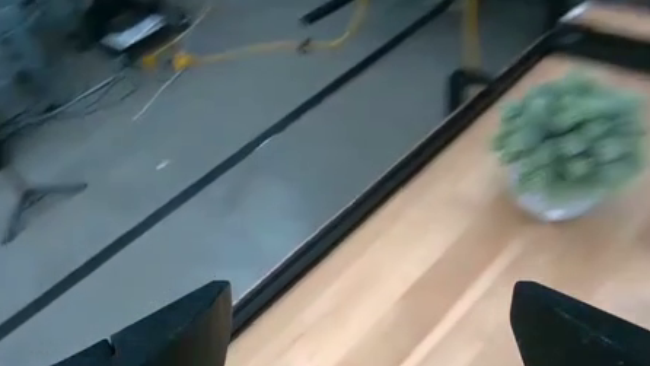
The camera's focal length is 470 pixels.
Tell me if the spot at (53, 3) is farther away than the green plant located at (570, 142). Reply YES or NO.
YES
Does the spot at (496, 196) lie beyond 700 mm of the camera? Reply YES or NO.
NO
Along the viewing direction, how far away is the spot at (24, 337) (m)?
1.539 m
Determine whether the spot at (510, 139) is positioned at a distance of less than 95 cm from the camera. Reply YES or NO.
YES
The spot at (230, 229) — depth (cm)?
178.6 cm
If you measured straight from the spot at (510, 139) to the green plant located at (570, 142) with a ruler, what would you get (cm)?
5.2 cm
